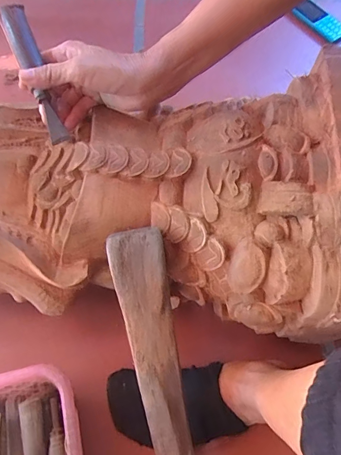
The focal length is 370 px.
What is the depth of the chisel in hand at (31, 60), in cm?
38.3
